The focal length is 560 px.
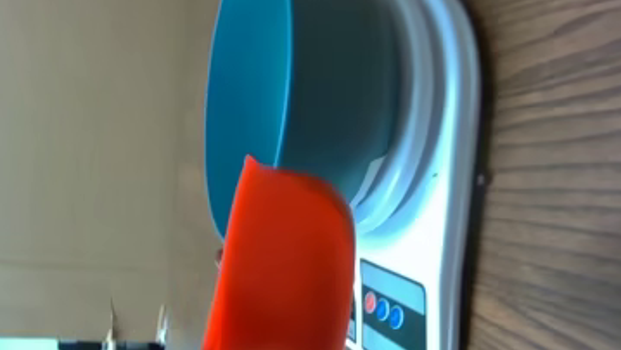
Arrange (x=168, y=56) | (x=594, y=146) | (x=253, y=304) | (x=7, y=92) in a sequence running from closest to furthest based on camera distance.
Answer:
1. (x=253, y=304)
2. (x=594, y=146)
3. (x=7, y=92)
4. (x=168, y=56)

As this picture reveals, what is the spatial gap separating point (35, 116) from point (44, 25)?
16.5 cm

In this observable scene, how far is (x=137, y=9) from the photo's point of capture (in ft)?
3.329

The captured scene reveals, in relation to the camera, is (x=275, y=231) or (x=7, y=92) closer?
(x=275, y=231)

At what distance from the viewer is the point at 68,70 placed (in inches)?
38.57

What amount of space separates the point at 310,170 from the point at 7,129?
2.932ft

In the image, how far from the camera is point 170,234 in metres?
1.093

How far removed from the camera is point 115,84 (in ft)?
3.337

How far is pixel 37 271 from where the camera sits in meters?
1.006

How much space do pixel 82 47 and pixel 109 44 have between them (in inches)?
2.00

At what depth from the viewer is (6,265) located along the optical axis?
98.3 centimetres

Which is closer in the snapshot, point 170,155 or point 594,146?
point 594,146

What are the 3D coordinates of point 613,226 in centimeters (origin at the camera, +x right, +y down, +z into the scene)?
(10.6, 1.9, 21.9)

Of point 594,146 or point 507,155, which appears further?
point 507,155

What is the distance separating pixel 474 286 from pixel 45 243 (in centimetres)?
93.2

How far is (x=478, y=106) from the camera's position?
0.276m

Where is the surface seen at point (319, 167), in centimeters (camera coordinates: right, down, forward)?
(0.3, -0.3, 25.3)

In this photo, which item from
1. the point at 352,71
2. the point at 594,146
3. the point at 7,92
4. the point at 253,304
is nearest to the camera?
the point at 253,304

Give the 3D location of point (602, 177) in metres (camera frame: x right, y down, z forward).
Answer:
(0.105, 0.001, 0.225)

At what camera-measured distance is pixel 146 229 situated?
108.0 centimetres

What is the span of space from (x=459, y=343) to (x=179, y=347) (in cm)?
74.6

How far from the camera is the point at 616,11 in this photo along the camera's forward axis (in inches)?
8.92

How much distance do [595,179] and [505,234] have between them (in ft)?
0.164
